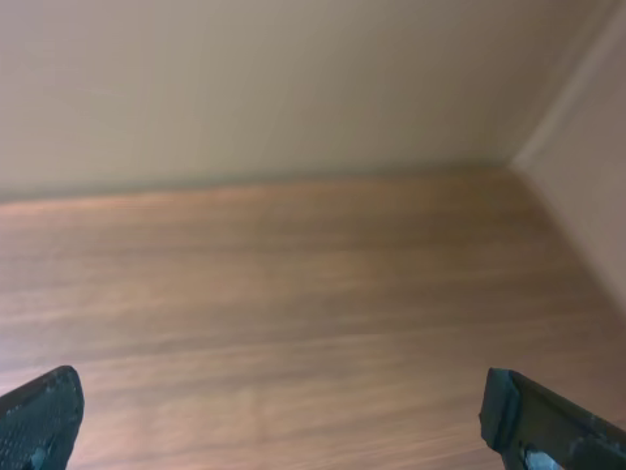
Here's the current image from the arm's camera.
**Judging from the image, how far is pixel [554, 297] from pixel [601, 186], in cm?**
It's about 16.9 centimetres.

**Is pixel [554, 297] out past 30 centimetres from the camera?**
Yes.

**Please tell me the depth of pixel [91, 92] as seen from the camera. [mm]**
Approximately 451 millimetres.

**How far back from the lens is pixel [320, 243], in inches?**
About 21.8 inches.

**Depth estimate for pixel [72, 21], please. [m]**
The depth is 0.393 metres.

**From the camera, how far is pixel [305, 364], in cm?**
Roughly 44.7 centimetres from the viewpoint.

